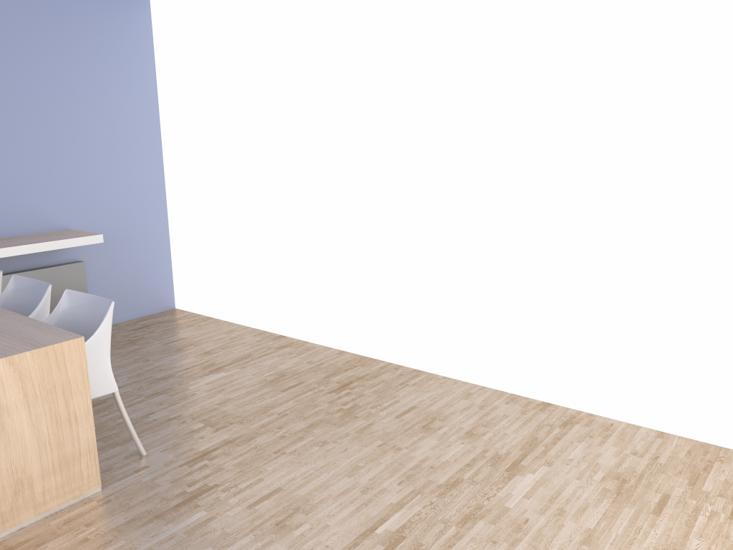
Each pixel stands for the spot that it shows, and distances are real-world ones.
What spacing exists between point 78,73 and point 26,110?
51 centimetres

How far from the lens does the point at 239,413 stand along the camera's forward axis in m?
3.59

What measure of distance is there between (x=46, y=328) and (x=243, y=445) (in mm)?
1090

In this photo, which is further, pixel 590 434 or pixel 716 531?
pixel 590 434

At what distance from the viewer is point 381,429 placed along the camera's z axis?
11.1ft

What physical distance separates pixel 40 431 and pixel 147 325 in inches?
109

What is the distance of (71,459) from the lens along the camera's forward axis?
2.70 meters

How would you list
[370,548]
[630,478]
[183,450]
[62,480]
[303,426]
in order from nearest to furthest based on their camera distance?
[370,548] < [62,480] < [630,478] < [183,450] < [303,426]

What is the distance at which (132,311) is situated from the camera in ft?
18.0

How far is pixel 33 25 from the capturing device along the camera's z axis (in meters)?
4.56

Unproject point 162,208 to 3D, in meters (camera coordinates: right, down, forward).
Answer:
(-1.80, -0.59, 5.58)

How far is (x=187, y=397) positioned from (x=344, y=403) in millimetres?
959

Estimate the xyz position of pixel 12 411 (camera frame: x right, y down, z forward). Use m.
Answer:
(-1.38, 0.53, 2.48)

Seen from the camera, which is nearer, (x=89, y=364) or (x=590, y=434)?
(x=89, y=364)

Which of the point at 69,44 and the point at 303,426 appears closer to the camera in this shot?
the point at 303,426

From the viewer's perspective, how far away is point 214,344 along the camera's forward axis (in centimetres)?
478

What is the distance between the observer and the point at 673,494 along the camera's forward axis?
273 centimetres

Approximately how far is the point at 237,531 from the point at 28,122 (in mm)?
3564

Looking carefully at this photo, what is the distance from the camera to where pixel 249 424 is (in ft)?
11.3

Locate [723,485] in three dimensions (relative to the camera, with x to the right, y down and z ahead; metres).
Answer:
(1.57, 0.93, 2.79)

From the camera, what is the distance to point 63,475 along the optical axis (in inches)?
105

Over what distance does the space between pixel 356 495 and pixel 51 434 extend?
51.1 inches

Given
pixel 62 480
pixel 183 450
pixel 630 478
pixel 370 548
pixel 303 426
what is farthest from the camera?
pixel 303 426
